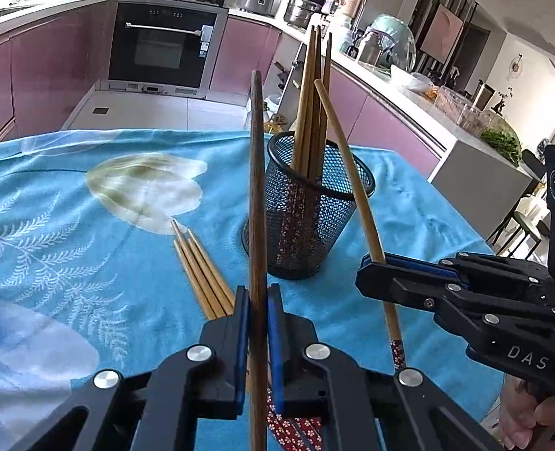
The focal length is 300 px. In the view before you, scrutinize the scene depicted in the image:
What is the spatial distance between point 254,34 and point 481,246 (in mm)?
2192

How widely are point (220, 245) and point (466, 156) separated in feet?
2.333

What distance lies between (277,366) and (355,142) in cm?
105.7

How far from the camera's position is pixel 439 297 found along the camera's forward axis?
0.400 feet

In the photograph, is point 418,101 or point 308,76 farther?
point 418,101

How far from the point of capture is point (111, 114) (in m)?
1.713

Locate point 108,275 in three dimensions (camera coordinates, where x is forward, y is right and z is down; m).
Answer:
(0.198, -0.125, 0.039)

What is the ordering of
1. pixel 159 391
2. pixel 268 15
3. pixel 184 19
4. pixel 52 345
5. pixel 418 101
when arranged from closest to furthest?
1. pixel 159 391
2. pixel 52 345
3. pixel 418 101
4. pixel 184 19
5. pixel 268 15

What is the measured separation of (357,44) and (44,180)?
1385 mm

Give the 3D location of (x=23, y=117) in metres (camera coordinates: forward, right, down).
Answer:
(0.804, -0.978, -0.419)

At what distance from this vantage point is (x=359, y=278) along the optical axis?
0.488 ft

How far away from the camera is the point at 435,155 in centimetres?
69.9

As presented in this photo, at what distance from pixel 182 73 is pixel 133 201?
2.221 meters

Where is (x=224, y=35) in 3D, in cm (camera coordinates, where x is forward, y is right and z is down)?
(190.7, -37.6, -141.9)

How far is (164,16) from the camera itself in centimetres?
167.8

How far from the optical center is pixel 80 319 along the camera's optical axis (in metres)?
0.165

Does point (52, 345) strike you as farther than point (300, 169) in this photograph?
No

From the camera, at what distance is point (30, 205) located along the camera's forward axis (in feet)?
0.678

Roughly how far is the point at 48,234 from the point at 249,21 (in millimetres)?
2272

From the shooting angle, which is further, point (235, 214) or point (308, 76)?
point (235, 214)

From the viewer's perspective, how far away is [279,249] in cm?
24.3

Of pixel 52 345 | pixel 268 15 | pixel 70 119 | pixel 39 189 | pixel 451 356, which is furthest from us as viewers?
pixel 268 15

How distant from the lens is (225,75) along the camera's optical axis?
216.8cm
